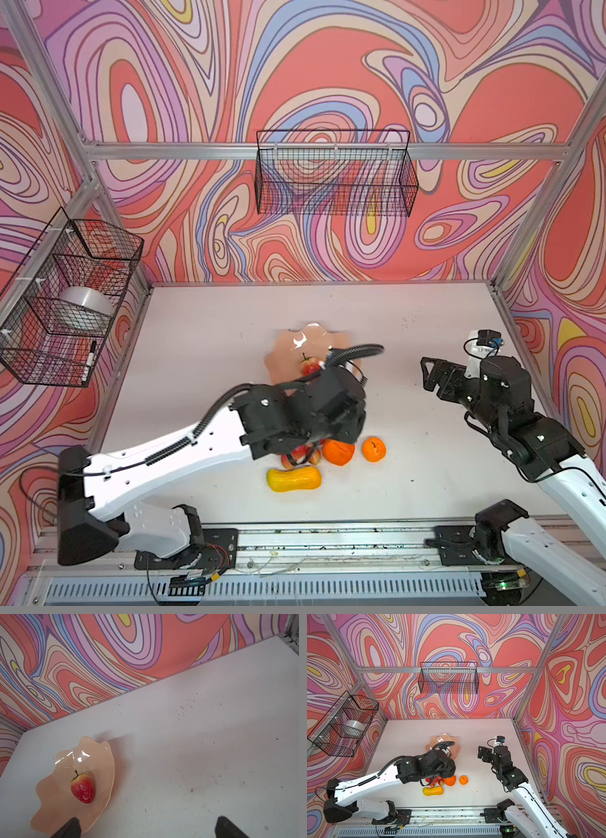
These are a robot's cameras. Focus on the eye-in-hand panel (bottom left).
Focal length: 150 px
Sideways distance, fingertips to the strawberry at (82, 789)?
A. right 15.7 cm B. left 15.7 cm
B.
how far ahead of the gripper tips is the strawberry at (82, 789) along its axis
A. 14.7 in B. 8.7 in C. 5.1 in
B.
